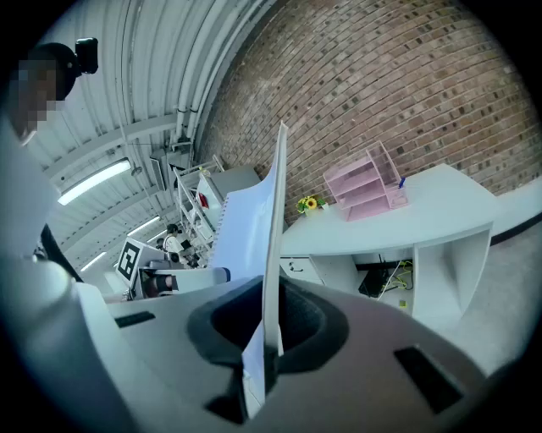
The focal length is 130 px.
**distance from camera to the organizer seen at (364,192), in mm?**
574

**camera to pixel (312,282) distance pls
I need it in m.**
0.761

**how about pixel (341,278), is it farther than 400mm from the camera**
Yes

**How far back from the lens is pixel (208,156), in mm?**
1935

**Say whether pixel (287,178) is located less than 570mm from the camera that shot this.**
No

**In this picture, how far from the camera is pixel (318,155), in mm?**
903

